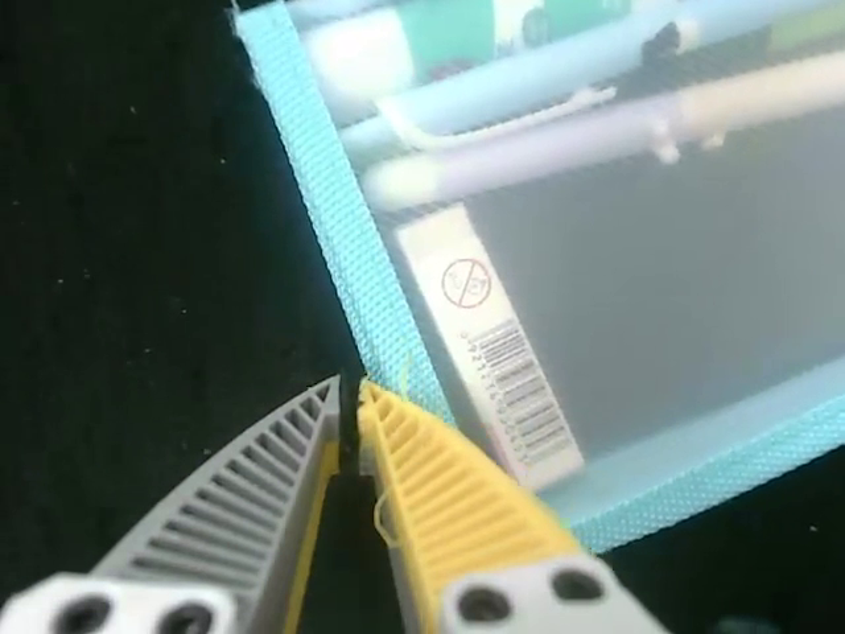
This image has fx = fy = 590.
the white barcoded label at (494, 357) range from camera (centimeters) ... 14.8
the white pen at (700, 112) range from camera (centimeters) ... 15.8
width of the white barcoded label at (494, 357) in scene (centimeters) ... 1.9
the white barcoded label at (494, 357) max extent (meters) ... 0.072
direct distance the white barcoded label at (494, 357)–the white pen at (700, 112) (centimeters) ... 8.5
